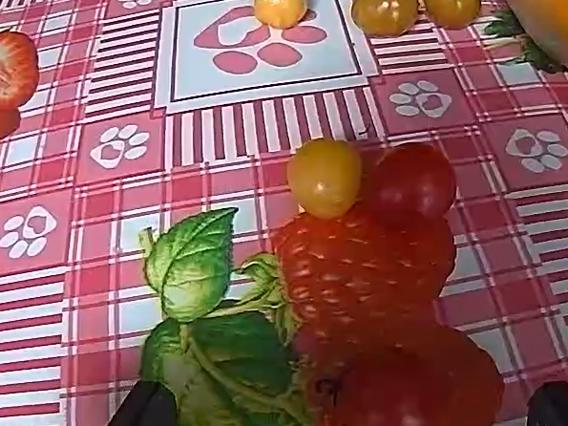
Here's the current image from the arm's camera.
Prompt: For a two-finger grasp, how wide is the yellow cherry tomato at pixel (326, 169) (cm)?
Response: Just about 1.9 cm.

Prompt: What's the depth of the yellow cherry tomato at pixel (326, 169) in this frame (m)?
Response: Close to 0.149 m.

